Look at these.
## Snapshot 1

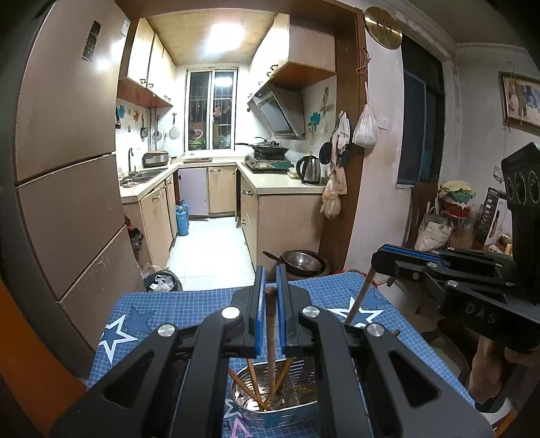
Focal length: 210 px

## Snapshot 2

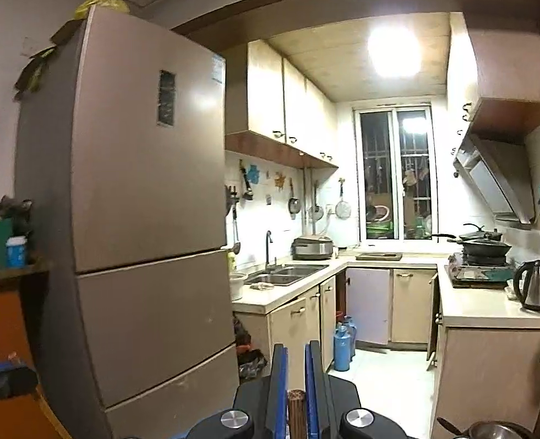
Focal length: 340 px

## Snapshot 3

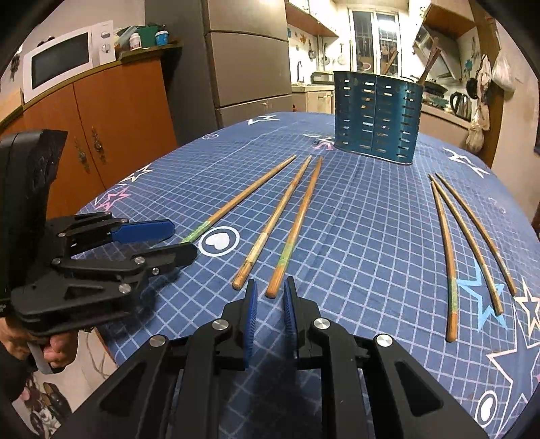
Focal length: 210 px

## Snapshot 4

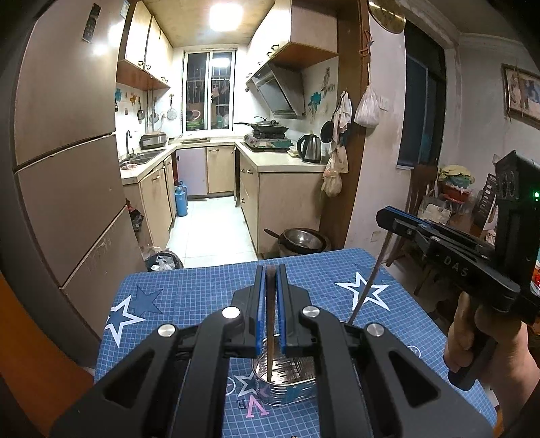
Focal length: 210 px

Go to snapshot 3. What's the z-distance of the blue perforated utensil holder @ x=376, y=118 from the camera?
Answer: 0.8 ft
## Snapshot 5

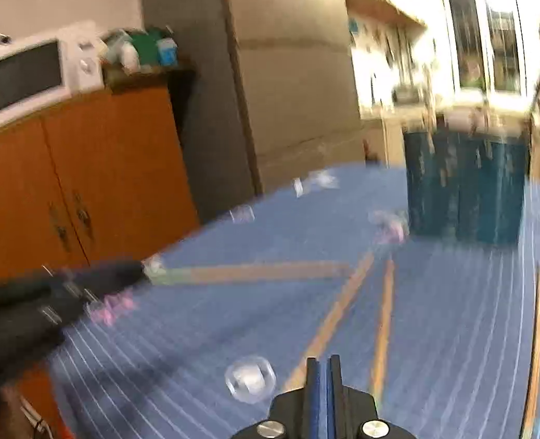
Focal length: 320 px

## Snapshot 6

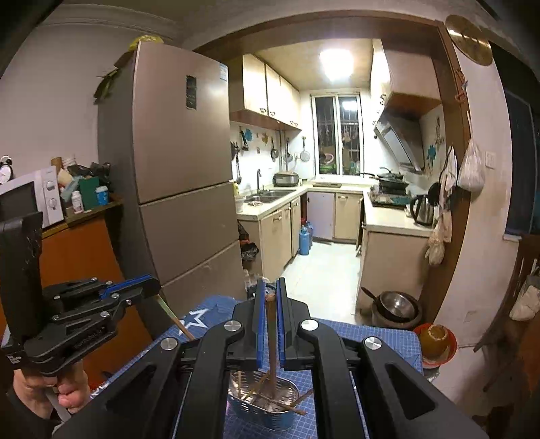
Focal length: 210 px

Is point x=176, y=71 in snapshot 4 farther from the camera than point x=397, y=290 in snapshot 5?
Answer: yes
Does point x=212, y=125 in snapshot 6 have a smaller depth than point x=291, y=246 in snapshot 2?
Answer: yes
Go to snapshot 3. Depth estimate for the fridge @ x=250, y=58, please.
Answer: 2.3 ft
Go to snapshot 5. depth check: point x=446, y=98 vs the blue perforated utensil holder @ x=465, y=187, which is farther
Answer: point x=446, y=98
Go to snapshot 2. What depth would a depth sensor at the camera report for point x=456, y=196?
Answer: 9.3 ft
